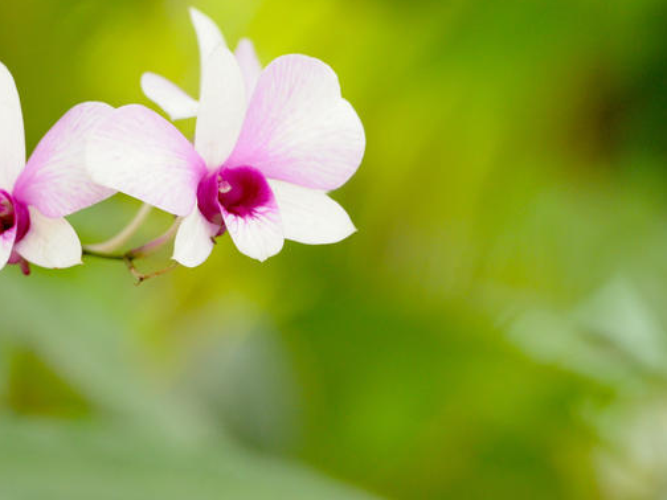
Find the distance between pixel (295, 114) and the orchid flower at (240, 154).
16 millimetres.
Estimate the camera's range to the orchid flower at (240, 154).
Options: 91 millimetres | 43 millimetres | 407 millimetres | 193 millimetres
407 millimetres
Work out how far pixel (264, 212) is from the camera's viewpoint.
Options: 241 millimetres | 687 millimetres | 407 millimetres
407 millimetres
